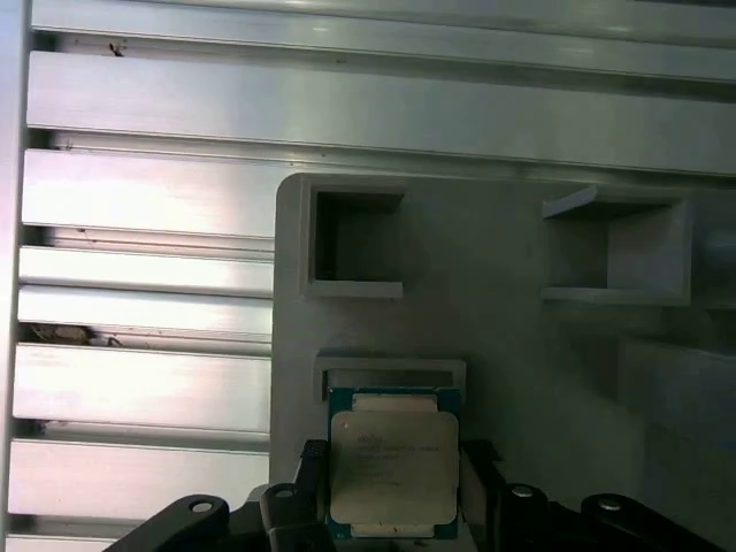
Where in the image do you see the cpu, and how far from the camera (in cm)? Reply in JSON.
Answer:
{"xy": [395, 465], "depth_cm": 14.9}

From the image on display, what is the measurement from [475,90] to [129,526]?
232 mm

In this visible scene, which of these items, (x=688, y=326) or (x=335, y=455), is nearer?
(x=335, y=455)

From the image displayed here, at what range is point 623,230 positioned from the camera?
6.74 inches

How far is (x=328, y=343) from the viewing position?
0.591ft

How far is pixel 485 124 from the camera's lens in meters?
0.19

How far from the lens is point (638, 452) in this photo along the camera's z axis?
0.608 ft

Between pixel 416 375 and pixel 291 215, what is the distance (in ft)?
0.26

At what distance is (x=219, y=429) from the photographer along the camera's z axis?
0.613 ft

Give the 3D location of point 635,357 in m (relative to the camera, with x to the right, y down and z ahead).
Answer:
(0.105, 0.029, 0.177)

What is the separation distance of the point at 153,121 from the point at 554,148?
0.17 m

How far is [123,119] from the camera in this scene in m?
0.18

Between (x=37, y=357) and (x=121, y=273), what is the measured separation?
0.160 ft

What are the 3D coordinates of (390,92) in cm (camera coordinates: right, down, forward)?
(1.0, -7.8, 18.7)

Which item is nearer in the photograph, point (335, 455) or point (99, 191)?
point (335, 455)

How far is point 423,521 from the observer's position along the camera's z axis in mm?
151

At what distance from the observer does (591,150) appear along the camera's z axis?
0.620 feet
